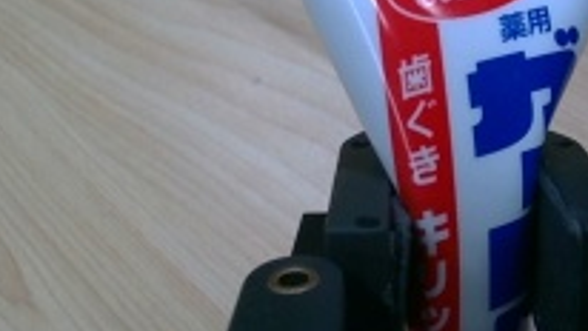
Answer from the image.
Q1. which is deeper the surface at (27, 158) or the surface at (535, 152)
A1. the surface at (27, 158)

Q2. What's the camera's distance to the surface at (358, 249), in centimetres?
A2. 7.3 centimeters

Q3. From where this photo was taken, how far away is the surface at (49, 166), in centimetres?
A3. 25.0 centimeters

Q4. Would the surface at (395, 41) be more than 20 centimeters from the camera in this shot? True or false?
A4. false

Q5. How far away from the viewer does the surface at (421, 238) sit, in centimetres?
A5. 8.1 centimeters

